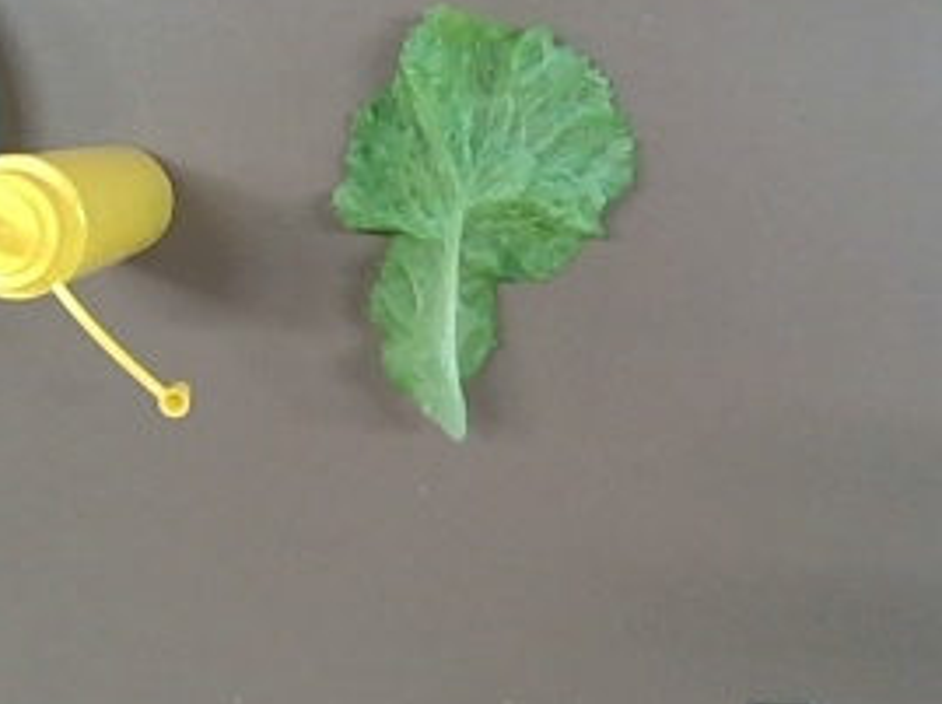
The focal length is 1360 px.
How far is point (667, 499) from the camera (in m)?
0.59
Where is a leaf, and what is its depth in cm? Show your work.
Position in the image: (492, 159)
Endpoints: (377, 323), (563, 47)
Size in pixels = √((563 − 377)² + (323 − 47)²) = 333 px
Real size ≈ 13.7 cm
Distance = focal length × real size / size in pixels = 1360 × 13.7 / 333 = 56.0 cm
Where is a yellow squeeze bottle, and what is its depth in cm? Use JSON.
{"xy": [40, 218], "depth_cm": 42.9}
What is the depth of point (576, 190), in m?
0.56
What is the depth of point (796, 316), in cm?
58.0
